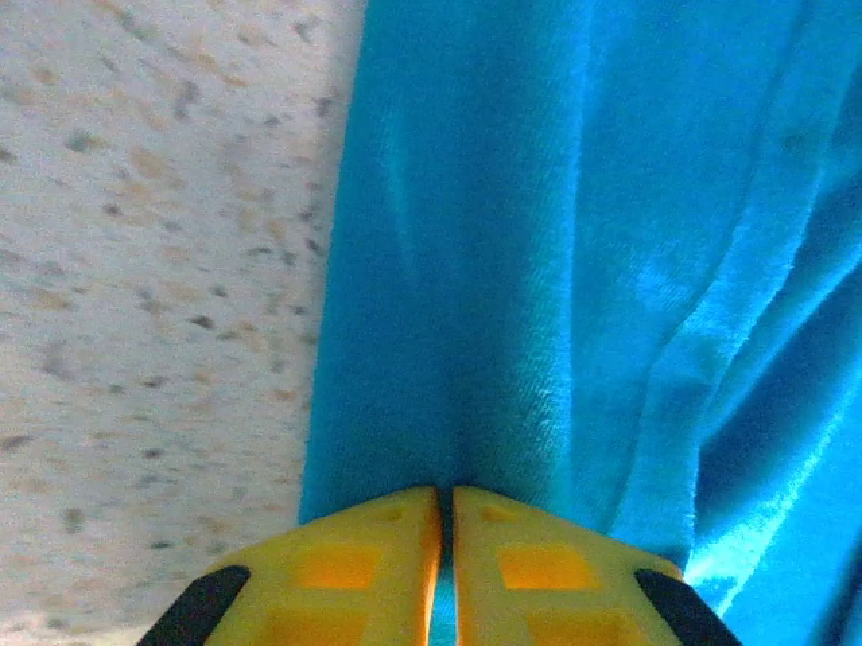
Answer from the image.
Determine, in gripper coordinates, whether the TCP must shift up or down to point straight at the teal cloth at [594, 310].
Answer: Shift up.
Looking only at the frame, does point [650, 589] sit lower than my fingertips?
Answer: Yes.
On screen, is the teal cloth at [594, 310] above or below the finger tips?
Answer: The teal cloth at [594, 310] appears above the finger tips in the picture.
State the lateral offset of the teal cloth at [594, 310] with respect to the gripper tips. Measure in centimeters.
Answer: 2.7 cm to the right or so.
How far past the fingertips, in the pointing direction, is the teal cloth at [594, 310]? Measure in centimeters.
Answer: About 1.4 cm.
